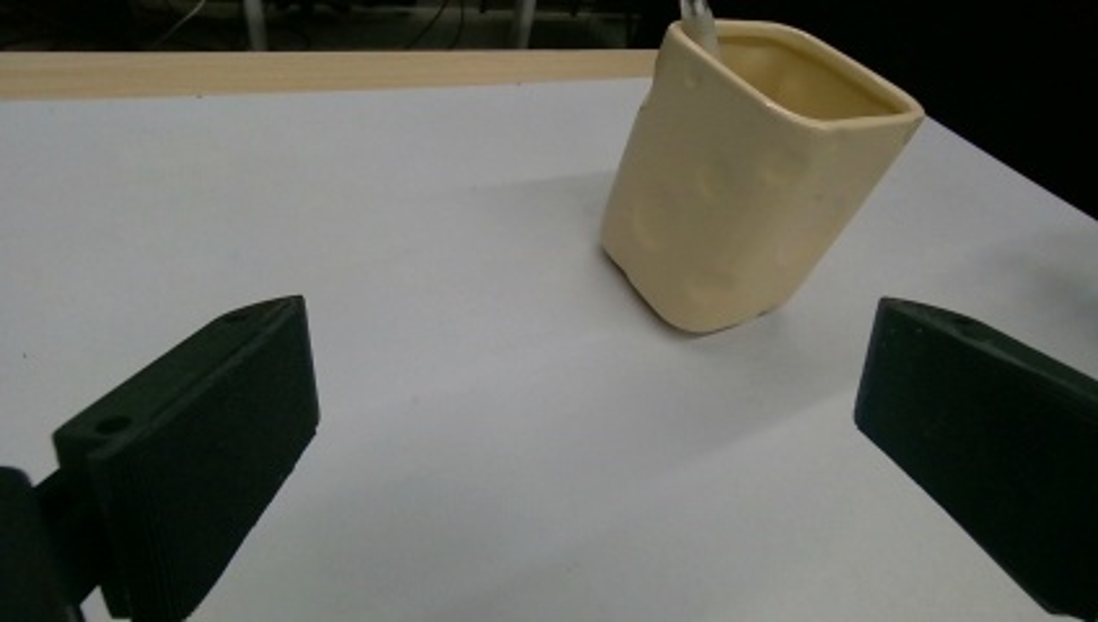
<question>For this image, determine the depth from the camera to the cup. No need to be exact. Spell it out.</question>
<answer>One hundred eighty-seven millimetres</answer>
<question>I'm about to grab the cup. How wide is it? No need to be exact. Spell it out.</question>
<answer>Ninety-nine millimetres</answer>
